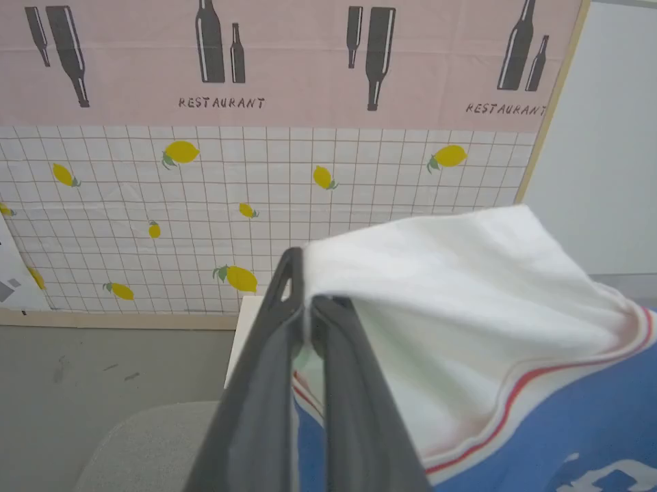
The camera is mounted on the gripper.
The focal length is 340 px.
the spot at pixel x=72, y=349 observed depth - 88.2 cm.
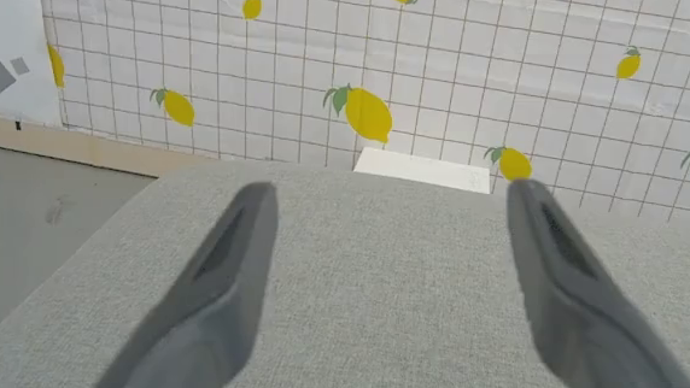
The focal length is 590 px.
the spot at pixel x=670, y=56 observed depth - 82.9 cm.
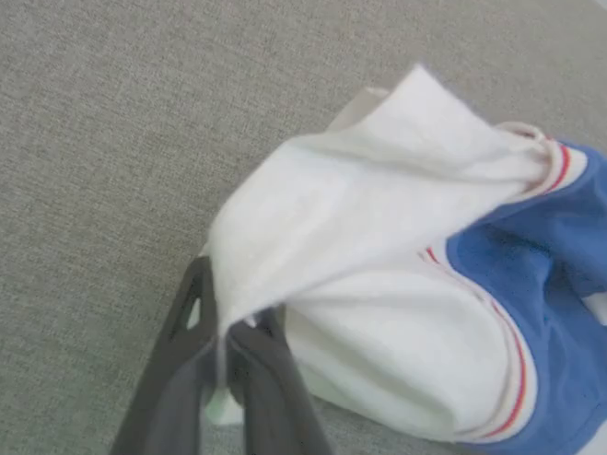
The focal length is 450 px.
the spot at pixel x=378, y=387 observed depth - 11.6 cm.
